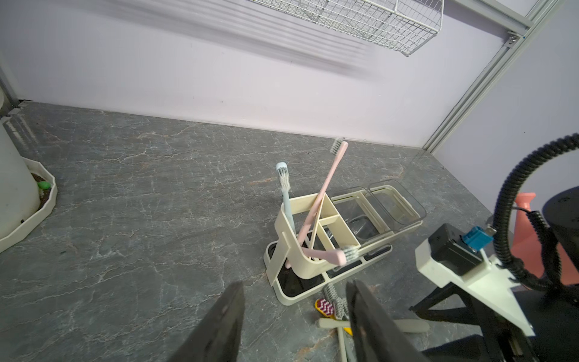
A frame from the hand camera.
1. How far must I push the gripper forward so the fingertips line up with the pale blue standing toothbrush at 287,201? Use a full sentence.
The axial distance from the jaws to the pale blue standing toothbrush at 287,201 is 118 mm.
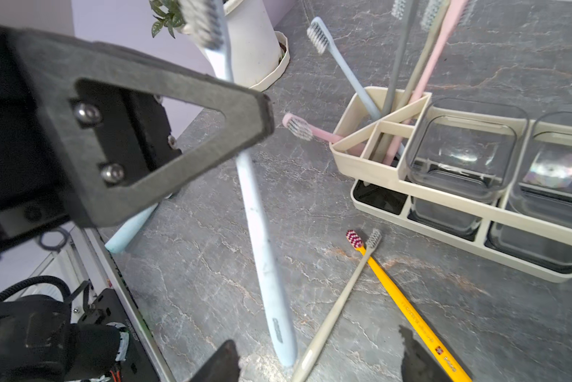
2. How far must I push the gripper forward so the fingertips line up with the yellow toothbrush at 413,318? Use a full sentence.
The axial distance from the jaws to the yellow toothbrush at 413,318 is 118 mm.
